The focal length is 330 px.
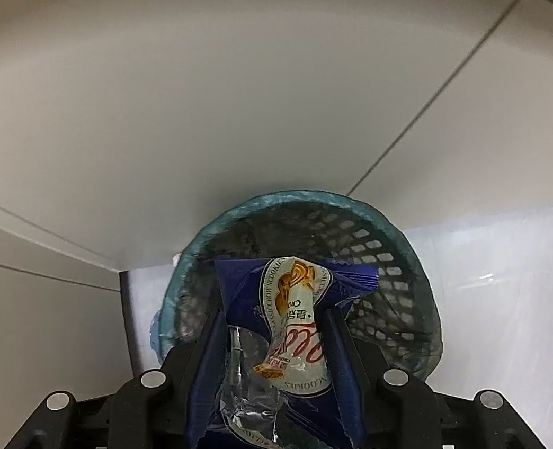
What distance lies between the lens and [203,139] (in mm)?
227

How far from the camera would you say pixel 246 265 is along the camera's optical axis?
0.421ft

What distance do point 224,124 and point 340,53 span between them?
93 millimetres

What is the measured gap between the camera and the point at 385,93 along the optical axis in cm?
20.2

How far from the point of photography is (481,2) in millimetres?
114

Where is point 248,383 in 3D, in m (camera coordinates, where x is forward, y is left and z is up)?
(0.104, 0.010, -0.055)

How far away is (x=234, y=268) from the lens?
0.432 feet

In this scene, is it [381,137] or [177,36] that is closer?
[177,36]

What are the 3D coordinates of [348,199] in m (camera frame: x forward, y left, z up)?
(0.338, -0.075, 0.027)

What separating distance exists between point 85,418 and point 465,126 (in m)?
0.33

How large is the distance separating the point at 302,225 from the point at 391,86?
214mm

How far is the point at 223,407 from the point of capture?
99mm

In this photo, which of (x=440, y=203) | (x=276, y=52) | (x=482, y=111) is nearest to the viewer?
(x=276, y=52)

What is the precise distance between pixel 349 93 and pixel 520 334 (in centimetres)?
99.9

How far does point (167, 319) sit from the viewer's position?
0.29 m

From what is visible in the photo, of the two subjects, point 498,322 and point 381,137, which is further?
point 498,322

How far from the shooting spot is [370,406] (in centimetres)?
6.6
